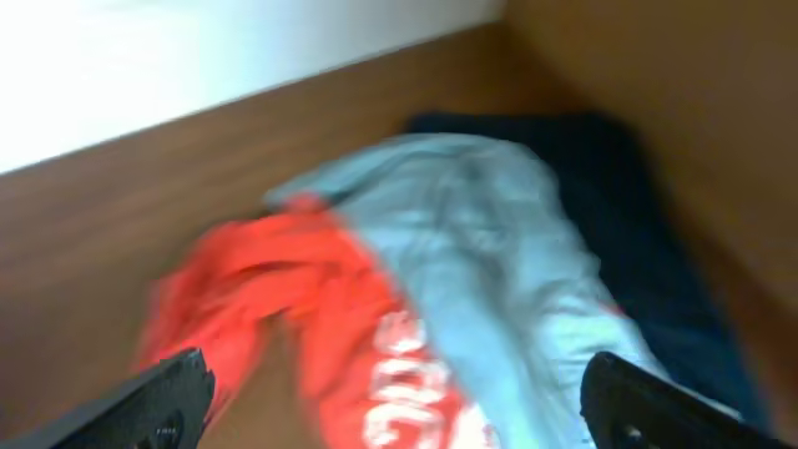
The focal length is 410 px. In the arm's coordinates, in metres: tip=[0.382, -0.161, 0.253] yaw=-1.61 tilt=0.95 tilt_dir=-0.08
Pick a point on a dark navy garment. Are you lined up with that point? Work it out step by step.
Dark navy garment: pixel (589, 149)
Going straight down, the gripper lands at: (376, 427)
Error right in the picture ~ 0.228 m
Error up in the picture ~ 0.279 m
Picture right, in the arm's axes = (cos(yaw), sin(yaw)) = (cos(-1.61), sin(-1.61)) = (-0.039, -0.999)
Picture up, in the arm's axes = (-sin(yaw), cos(yaw)) = (0.999, -0.039)
Move = error right * picture right + error up * picture up = 0.228 * (-0.039, -0.999) + 0.279 * (0.999, -0.039) = (0.270, -0.239) m
Target = tip + move = (0.382, -0.161) + (0.270, -0.239) = (0.652, -0.400) m
Length of the move = sqrt(0.270**2 + (-0.239)**2) = 0.361 m
Lined up (within 0.02 m)? 0.361 >= 0.02, so no
